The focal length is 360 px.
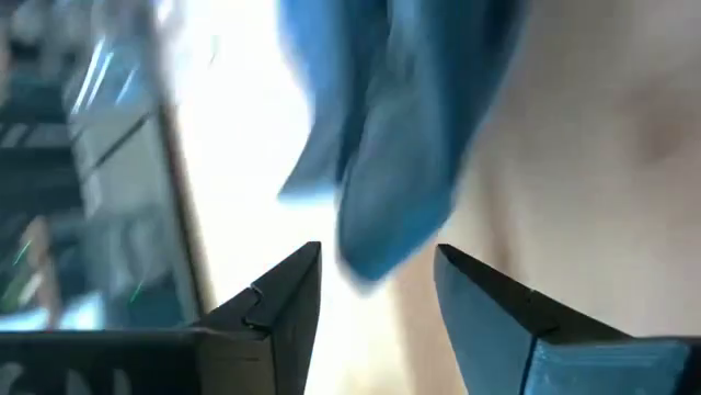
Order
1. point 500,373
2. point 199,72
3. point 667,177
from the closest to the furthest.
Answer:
point 500,373
point 667,177
point 199,72

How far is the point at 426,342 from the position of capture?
235 millimetres

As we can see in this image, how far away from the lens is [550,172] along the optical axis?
0.558 ft

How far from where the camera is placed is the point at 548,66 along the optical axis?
16.4cm

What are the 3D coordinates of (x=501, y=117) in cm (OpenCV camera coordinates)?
(7.6, -4.3, 18.2)

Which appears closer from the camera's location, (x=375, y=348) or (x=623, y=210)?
(x=623, y=210)

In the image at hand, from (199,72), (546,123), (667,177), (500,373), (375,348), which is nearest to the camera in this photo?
(500,373)

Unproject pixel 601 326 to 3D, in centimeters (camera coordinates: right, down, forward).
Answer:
(4.3, 2.2, 6.1)

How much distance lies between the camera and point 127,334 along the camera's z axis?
34 mm

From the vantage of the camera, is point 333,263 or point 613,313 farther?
point 333,263

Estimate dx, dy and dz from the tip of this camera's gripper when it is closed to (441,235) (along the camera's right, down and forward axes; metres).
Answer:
(0.044, 0.002, 0.105)

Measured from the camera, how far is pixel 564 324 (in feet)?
0.20

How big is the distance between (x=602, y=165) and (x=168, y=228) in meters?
0.49

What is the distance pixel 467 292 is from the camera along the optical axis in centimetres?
8.4

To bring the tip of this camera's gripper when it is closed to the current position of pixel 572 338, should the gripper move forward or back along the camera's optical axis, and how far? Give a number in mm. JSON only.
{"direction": "back", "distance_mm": 53}

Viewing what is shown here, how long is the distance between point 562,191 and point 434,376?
0.478 feet

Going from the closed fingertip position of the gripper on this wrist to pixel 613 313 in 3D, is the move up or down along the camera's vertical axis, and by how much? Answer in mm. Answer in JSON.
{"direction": "down", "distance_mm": 32}

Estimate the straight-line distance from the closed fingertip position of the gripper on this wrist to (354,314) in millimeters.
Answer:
183

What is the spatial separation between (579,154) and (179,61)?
0.43 metres

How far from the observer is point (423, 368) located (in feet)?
0.78

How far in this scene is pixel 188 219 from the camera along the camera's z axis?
18.39 inches

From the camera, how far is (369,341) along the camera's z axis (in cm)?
27.1

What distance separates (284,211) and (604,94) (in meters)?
0.25

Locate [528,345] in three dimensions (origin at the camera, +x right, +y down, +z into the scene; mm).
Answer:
(31, 25, 62)

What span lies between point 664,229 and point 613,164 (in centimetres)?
3.3

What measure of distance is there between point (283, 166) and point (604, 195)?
235 mm

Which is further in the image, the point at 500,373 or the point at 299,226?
the point at 299,226
